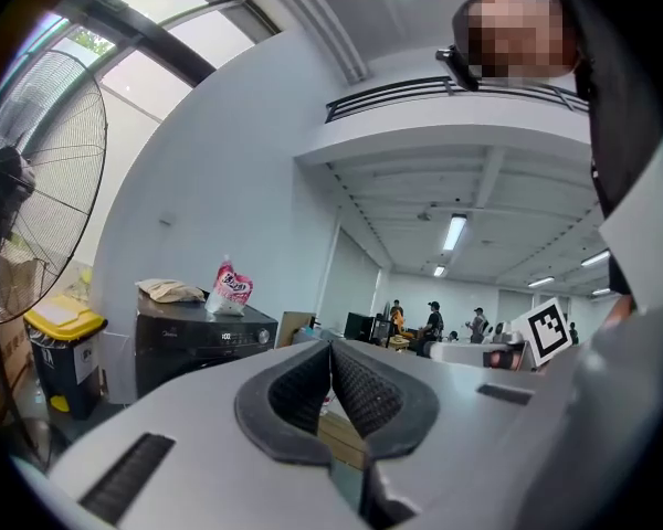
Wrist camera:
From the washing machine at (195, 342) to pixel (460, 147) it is 8.1 ft.
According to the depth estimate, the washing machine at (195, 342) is 1.5 ft from the camera.
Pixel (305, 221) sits 6.8 ft from the camera.
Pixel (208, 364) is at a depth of 1.6 ft.
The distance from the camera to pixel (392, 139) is 3.9 ft.
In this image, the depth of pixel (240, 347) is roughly 2.0 ft.
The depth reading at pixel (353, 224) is 10.4 ft.
